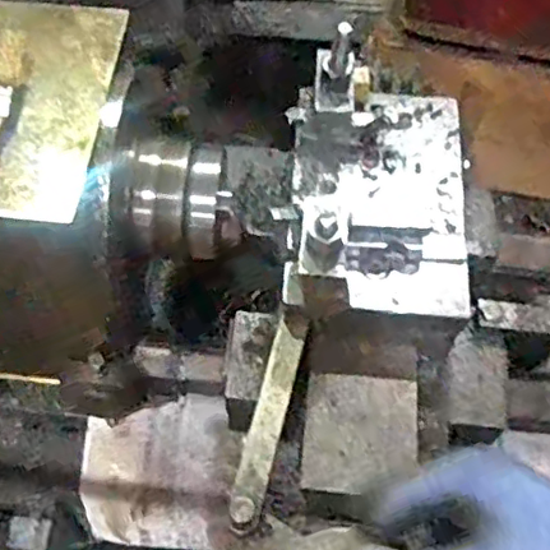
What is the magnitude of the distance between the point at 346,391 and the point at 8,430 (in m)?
0.32

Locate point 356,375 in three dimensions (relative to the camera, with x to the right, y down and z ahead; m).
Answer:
(0.050, 0.064, 0.465)

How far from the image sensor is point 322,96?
0.49 m

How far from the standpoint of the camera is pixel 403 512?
343 millimetres

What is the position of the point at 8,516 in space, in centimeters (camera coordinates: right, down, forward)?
(-22.9, 20.7, 60.8)

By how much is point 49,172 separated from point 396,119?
0.855ft

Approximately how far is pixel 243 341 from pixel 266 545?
14.1 cm

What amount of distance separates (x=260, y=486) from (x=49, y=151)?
21.7cm

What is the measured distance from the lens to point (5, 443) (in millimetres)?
609

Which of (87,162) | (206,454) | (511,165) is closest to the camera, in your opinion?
(87,162)

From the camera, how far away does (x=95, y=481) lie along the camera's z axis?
1.900 feet

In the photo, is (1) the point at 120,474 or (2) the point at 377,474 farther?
(1) the point at 120,474

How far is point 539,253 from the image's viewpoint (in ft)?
1.84

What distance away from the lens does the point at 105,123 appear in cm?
39.2

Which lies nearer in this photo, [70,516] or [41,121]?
[41,121]

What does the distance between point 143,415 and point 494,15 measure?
0.42m

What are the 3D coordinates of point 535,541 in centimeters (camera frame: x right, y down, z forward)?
(10.7, 11.1, 31.0)

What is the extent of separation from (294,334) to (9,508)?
325mm

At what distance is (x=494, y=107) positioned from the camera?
25.91 inches

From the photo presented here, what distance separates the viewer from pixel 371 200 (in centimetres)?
48.8

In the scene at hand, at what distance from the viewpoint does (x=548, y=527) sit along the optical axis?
31.2 cm

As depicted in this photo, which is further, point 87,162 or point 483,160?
point 483,160

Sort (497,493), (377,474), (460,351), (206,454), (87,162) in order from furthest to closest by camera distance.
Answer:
(206,454), (460,351), (377,474), (87,162), (497,493)
